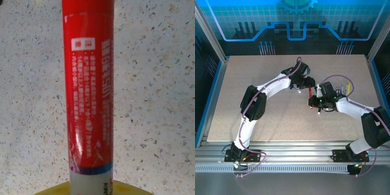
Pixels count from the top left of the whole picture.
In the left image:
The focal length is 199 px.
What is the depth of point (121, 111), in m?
0.162
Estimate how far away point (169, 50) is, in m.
0.141
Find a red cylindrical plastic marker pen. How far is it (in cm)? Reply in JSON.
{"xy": [87, 85], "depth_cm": 5.5}
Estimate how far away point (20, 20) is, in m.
0.236
